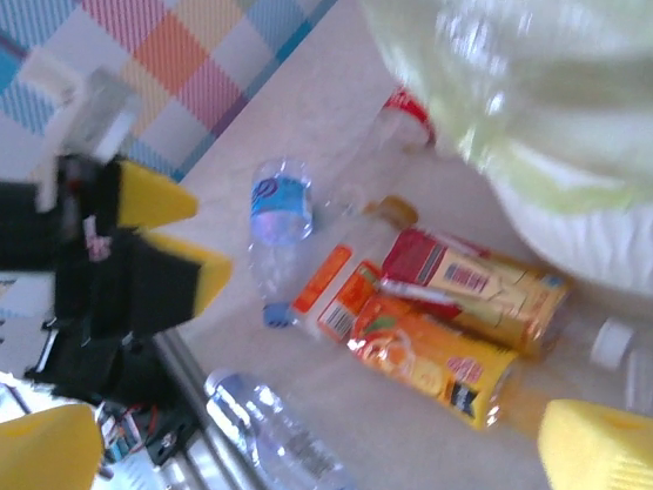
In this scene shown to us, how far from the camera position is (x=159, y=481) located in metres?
0.482

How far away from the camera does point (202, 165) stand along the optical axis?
0.732 meters

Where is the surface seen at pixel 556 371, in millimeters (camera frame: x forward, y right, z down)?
(343, 170, 94)

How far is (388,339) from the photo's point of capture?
366mm

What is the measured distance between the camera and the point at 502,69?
164 millimetres

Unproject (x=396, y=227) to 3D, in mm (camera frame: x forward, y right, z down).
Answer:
(452, 68, -17)

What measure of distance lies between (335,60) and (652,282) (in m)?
0.533

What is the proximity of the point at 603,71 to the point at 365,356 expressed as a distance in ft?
0.924

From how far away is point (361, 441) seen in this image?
398 millimetres

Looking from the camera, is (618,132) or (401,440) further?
(401,440)

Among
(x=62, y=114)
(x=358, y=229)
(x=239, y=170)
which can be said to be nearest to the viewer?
(x=62, y=114)

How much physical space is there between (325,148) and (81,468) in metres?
0.546

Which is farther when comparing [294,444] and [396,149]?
[396,149]

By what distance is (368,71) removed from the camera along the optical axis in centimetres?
63.2

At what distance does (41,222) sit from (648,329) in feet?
1.324

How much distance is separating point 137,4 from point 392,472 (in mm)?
668

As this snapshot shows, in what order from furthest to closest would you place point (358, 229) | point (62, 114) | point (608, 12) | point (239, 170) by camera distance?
point (239, 170)
point (358, 229)
point (62, 114)
point (608, 12)

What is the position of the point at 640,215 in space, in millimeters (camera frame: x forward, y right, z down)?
(215, 144, -13)

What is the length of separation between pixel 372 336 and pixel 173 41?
0.564 metres

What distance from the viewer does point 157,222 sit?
0.346 m

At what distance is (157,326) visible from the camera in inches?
9.77

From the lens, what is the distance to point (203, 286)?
252mm

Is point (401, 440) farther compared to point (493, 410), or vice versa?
point (401, 440)
